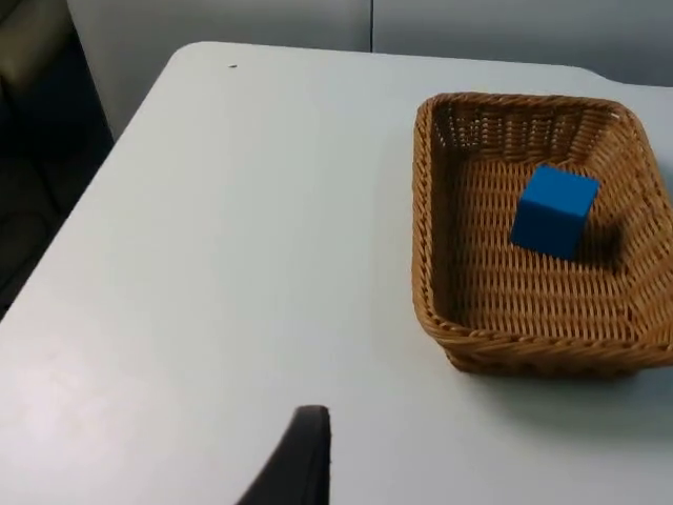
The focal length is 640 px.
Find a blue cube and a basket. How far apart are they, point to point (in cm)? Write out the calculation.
Blue cube: at (554, 204), depth ≈ 51.2 cm
Basket: at (508, 309), depth ≈ 50.9 cm
Gap across the image ≈ 9.1 cm
Depth gap = 51.2 - 50.9 = 0.3 cm
Straight-line distance = √(gap across the image² + depth gap²) = √(9.1² + 0.3²) = 9.1 cm
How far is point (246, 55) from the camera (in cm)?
79.2
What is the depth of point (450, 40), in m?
0.82
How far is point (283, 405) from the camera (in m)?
0.46
